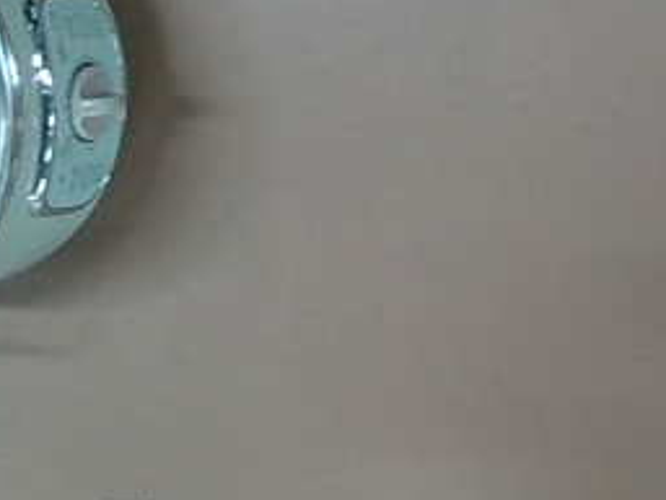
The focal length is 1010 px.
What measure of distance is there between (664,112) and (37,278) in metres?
0.401

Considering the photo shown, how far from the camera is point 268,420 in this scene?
66.1 cm

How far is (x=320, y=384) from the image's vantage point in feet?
2.125

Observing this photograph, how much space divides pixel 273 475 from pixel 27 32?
0.316 meters

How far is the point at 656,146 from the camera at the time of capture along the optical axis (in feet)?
1.851

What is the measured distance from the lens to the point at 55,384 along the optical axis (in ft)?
2.257

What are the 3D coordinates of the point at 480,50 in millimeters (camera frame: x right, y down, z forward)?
(86, -116, 574)

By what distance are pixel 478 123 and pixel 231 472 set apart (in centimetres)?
27.8

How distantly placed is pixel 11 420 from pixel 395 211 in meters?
0.290

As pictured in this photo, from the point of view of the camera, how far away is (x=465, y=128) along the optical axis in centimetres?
58.8

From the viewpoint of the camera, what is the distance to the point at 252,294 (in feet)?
2.109

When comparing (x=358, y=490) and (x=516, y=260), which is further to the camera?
(x=358, y=490)

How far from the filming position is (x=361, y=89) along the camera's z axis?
596mm

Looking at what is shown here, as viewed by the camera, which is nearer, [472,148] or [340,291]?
[472,148]

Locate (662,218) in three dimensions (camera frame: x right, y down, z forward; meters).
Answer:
(0.195, -0.018, 0.573)

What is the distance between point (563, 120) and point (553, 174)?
3.3 cm

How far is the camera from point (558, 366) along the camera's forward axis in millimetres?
610

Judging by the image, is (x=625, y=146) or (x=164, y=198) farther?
(x=164, y=198)

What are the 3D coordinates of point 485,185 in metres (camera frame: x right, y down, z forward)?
(0.092, -0.039, 0.593)

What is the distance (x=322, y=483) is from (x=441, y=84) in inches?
10.52

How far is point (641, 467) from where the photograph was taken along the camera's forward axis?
2.012 feet
